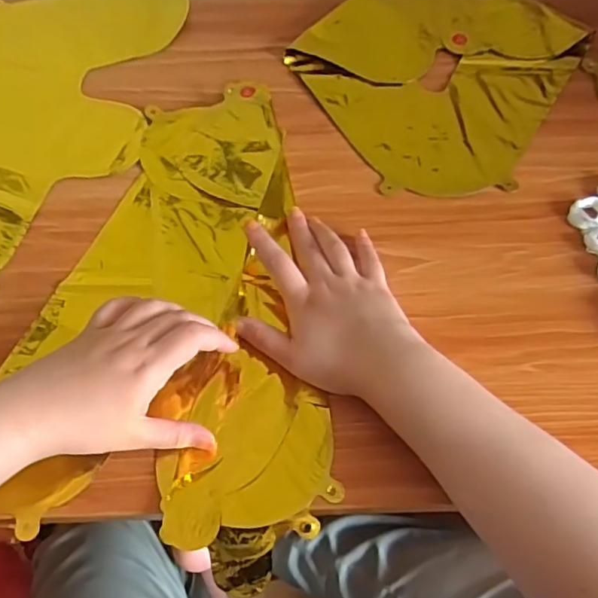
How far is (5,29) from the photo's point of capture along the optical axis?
1.977ft

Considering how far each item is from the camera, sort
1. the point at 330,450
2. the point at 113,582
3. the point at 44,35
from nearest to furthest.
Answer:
the point at 330,450
the point at 113,582
the point at 44,35

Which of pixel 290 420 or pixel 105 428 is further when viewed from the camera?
pixel 290 420

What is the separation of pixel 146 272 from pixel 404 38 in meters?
0.360

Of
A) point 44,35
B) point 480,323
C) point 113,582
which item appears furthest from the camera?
point 44,35

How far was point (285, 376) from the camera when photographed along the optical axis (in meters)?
0.431

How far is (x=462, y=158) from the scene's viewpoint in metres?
0.547

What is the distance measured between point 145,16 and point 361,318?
0.420 metres

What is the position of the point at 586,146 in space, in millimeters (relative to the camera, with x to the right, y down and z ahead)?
(258, -135, 559)

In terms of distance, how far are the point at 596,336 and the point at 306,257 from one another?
23.0cm

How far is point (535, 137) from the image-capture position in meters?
0.564

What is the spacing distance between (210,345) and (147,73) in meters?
0.327

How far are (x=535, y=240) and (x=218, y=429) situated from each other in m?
0.306

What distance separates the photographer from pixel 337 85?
1.915 feet

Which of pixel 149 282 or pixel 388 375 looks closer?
pixel 388 375

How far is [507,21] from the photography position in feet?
2.067

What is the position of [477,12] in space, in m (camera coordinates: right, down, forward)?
(0.178, -0.286, 0.635)

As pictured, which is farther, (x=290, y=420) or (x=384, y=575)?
(x=384, y=575)

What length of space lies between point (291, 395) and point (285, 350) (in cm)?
3.4

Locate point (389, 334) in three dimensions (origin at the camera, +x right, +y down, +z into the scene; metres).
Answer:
(0.060, 0.025, 0.395)

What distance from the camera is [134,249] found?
48.3 centimetres

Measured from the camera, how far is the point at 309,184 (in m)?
0.530

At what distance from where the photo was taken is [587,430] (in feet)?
1.372
